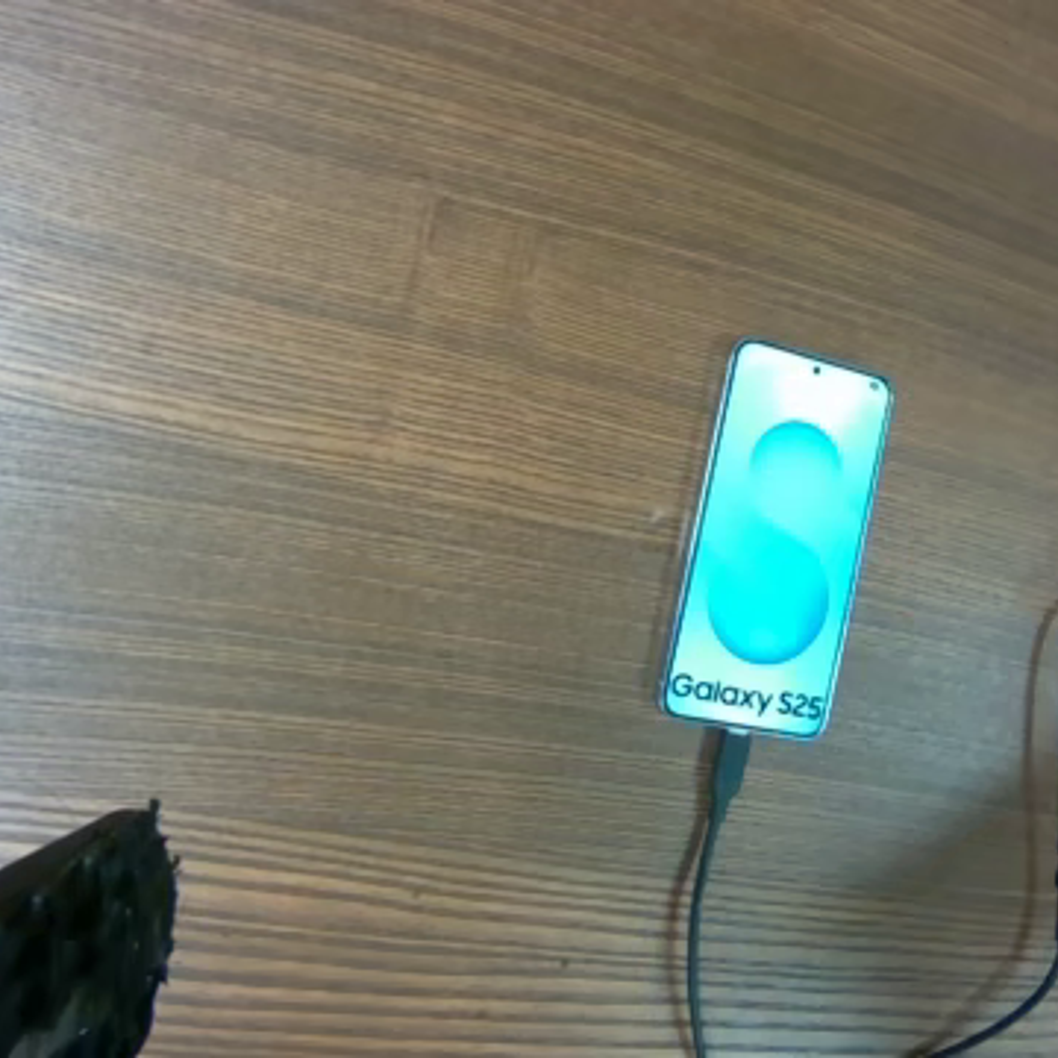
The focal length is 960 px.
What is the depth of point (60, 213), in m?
0.296
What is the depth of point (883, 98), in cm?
38.6
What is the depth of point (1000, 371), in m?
0.408
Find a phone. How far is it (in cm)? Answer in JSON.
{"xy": [797, 442], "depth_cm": 36.9}
